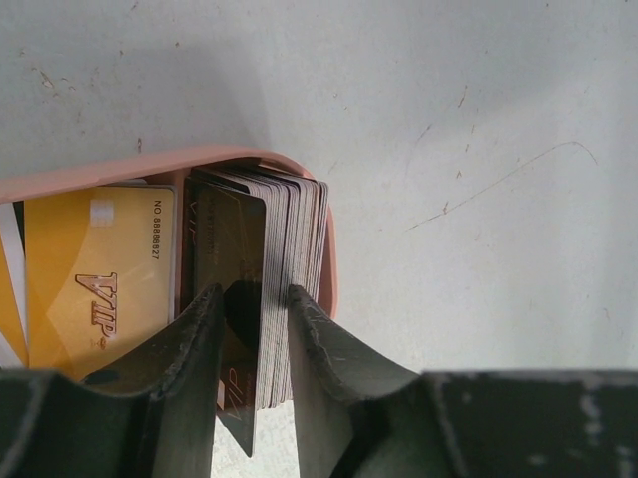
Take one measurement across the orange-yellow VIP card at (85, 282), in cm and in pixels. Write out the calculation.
Actual size ≈ 5.4 cm
Edges: (27, 282), (172, 282)
Apparent size = 172 − 27 = 145 px
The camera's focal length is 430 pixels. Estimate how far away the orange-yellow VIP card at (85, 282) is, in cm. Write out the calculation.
Depth = focal length × actual size ÷ apparent size = 430 × 5.4 ÷ 145 = 16.0 cm
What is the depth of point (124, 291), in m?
0.174
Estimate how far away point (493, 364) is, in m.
0.311
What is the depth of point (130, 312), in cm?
17.7
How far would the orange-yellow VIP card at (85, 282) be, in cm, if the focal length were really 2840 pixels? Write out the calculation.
Depth = focal length × actual size ÷ apparent size = 2840 × 5.4 ÷ 145 = 105.8 cm
